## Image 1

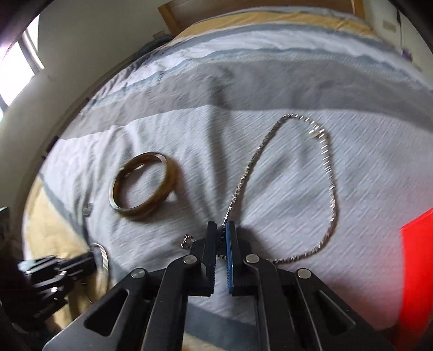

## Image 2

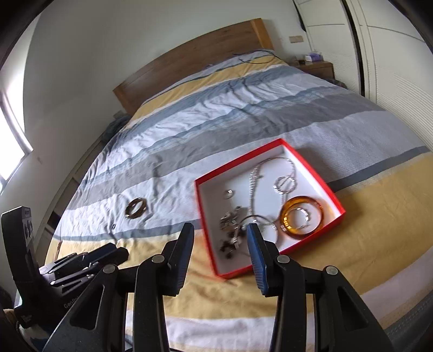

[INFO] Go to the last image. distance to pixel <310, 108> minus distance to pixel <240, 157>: 8.2 cm
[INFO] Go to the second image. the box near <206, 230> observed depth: 26.6 cm
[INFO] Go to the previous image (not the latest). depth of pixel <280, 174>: 11.2 cm
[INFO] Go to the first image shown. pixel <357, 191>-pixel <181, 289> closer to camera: Pixel <181, 289>
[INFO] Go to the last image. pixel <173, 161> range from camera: 51.1 cm
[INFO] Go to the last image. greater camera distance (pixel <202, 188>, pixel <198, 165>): Pixel <198, 165>
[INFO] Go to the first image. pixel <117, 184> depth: 15.3 cm
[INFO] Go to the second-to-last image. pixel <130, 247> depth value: 11.6 cm
